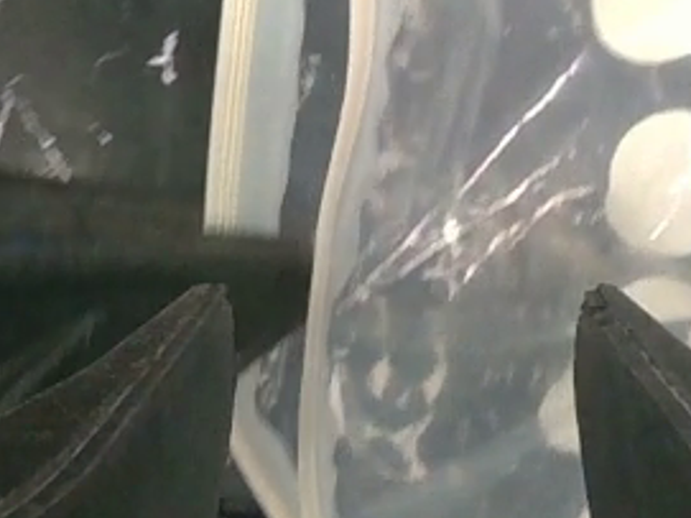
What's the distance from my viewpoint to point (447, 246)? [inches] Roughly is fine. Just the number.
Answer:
14
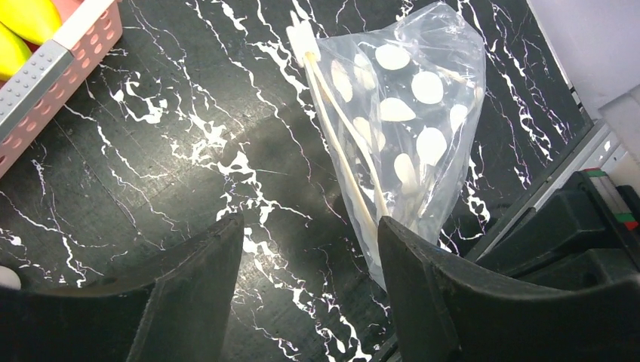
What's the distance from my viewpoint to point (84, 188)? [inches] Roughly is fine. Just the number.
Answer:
10
